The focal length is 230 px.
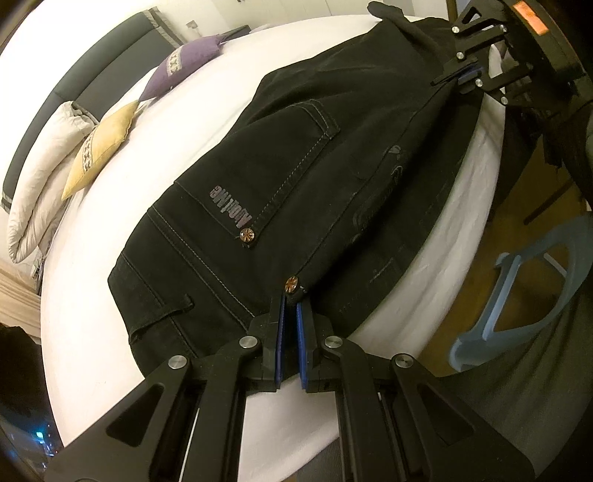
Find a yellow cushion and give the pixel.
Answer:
(100, 148)

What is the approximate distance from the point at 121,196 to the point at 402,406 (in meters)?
0.647

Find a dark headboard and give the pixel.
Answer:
(100, 63)

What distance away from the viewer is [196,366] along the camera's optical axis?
2.65 inches

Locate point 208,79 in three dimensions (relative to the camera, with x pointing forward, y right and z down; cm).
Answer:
(58.6, -27.1, -54.8)

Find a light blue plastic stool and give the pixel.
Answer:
(519, 296)

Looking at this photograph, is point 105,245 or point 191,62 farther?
point 191,62

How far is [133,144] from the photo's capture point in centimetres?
59.9

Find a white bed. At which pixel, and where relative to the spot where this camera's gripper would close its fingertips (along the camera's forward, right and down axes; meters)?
[155,110], offset (0.548, -0.529, -0.559)

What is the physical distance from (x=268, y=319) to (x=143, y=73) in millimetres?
2064

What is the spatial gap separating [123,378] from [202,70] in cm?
101.8

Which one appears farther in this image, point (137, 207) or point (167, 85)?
point (167, 85)

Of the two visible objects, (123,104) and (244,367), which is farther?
(123,104)

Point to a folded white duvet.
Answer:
(40,162)

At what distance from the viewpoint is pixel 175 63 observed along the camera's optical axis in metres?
0.670

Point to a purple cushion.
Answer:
(185, 64)

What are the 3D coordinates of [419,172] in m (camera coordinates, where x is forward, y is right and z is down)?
(0.134, 0.089, -0.049)

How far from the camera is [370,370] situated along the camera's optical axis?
0.062 m

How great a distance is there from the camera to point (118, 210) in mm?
447

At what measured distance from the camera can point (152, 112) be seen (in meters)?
0.684

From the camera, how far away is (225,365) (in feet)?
0.215

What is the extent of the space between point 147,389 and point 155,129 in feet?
2.436

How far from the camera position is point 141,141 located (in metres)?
0.577
